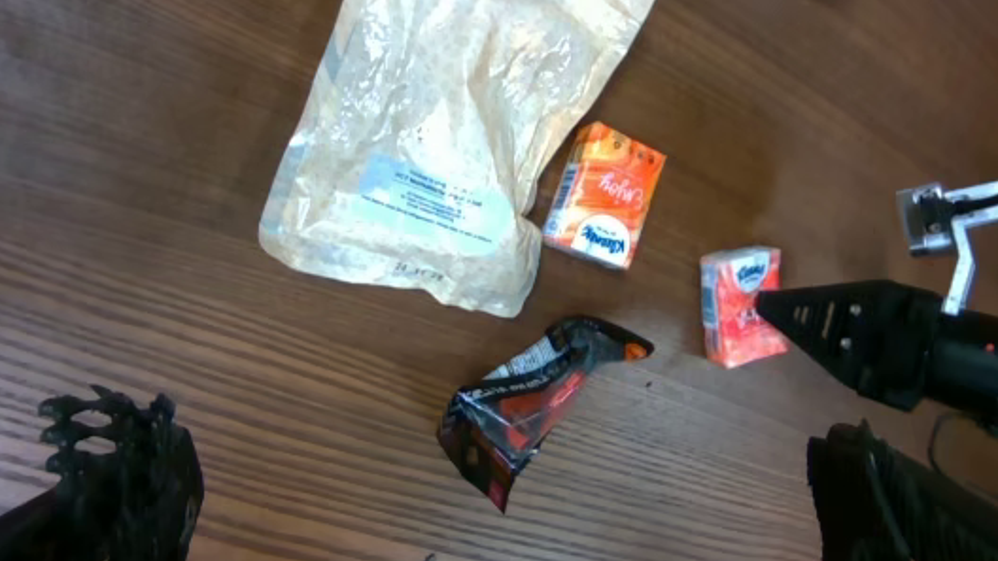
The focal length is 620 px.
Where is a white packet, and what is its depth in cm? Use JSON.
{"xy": [496, 4], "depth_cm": 32.4}
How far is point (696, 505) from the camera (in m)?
0.426
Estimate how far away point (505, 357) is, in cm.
36.5
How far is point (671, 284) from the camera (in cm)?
40.8
